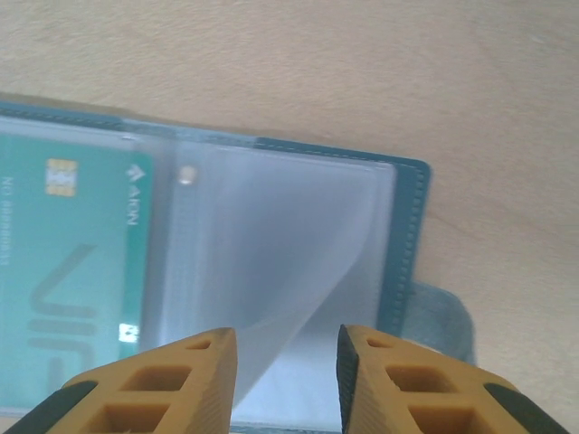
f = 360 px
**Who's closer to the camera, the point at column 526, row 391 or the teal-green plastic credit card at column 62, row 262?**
teal-green plastic credit card at column 62, row 262

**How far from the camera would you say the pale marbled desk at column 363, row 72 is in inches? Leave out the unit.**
4.7

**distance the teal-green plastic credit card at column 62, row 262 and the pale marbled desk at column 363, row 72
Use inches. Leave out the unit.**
4.6

